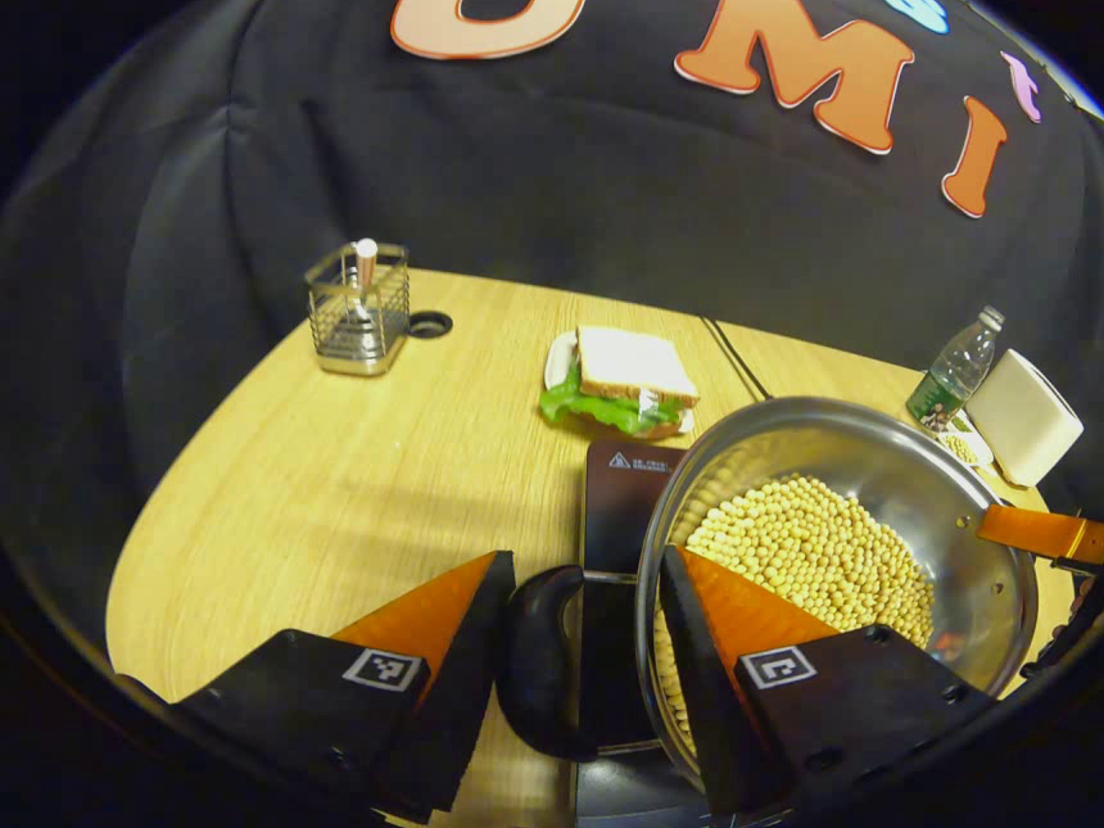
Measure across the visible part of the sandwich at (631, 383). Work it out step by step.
Real span ~ 15.0 cm
Edge pixels: (547, 368), (697, 396)
Span in the image = sqrt((697 - 547)**2 + (396 - 368)**2) = 153 px
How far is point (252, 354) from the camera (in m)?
0.52
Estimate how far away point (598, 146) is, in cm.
47.0
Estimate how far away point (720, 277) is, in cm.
59.0
